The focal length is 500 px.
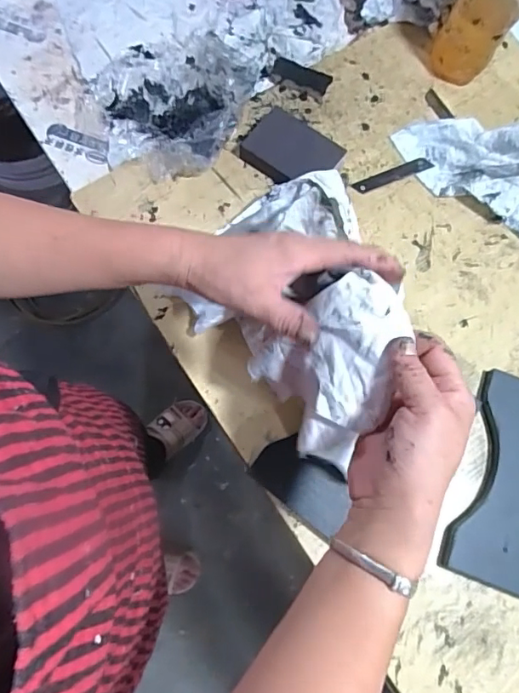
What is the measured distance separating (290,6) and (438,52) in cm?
20.7

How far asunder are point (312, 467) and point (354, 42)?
0.526 m

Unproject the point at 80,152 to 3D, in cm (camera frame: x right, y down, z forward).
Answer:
(-20.9, -22.9, 57.1)

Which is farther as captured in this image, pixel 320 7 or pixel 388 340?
pixel 320 7

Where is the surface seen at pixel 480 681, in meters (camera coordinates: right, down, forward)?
(0.189, 0.283, 0.450)

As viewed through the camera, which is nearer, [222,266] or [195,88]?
[222,266]

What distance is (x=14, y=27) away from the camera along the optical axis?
60.9 centimetres

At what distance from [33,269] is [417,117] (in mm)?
488

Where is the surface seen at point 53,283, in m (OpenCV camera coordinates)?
(-0.145, -0.047, 0.351)

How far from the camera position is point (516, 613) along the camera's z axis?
46.4 centimetres

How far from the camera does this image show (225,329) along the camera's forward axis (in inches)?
19.92

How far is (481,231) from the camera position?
0.552 metres

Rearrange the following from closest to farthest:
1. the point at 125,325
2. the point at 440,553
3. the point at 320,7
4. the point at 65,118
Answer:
the point at 440,553 → the point at 65,118 → the point at 320,7 → the point at 125,325

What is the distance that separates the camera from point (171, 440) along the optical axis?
4.095 feet

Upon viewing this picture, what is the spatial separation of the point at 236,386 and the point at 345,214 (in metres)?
0.209

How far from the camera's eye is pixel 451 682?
450mm

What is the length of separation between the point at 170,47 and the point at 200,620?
46.47 inches

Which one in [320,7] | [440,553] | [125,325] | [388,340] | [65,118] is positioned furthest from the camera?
[125,325]

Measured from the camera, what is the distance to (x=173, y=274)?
1.139 feet

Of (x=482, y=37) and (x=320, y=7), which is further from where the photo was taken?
(x=320, y=7)

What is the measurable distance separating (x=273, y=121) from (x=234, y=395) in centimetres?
31.3

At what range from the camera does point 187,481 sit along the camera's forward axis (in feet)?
4.226

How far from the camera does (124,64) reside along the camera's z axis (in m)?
0.576
